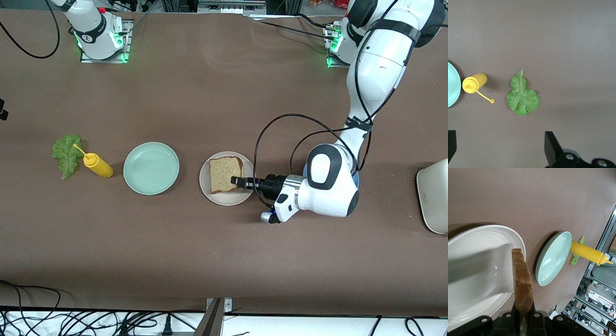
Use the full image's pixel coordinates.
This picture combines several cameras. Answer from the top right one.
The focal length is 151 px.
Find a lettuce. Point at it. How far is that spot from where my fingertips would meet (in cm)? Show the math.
Where the fingertips would meet: at (501, 134), depth ≈ 16.4 cm
Lettuce: at (522, 96), depth ≈ 55.9 cm
Forward = object depth − fingertip depth = 55.9 − 16.4 = 39.5 cm
Right of the fingertips ≈ 5.0 cm
Down from the fingertips ≈ 0.3 cm
Total distance = √(forward² + right² + down²) = √(39.5² + 5.0² + 0.3²) = 39.8 cm
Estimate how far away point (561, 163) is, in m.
0.098
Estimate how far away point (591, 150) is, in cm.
59.6
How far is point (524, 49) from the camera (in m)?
0.543
